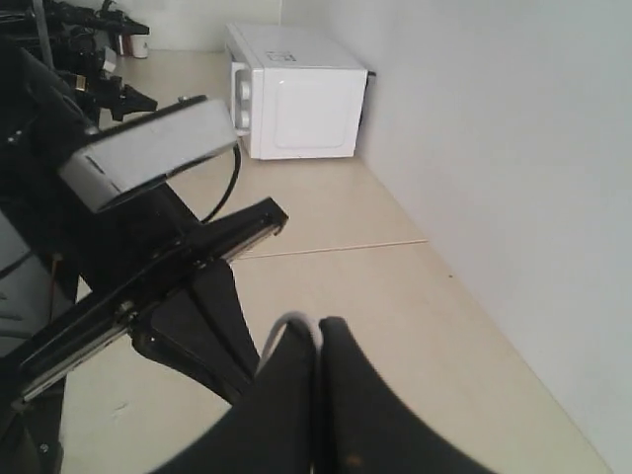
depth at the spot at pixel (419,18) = 1004 millimetres
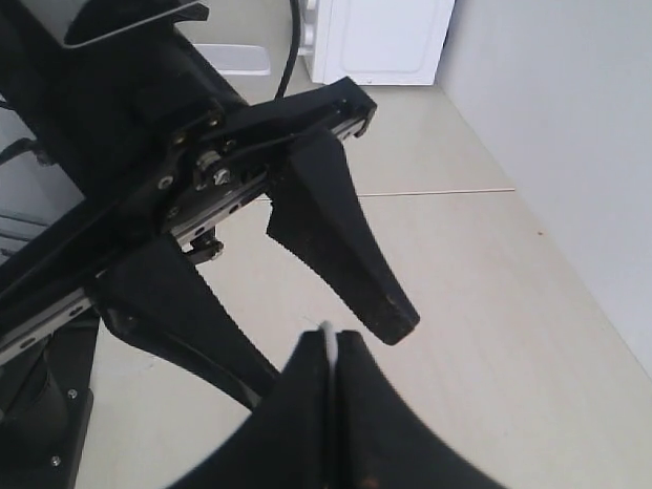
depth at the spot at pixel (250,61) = 1093 millimetres
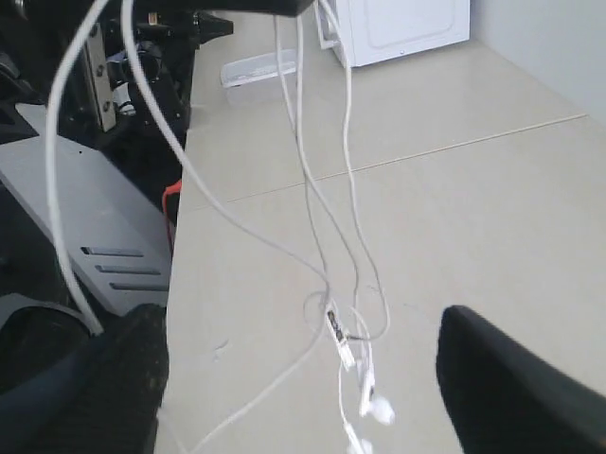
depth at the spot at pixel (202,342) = 565 millimetres
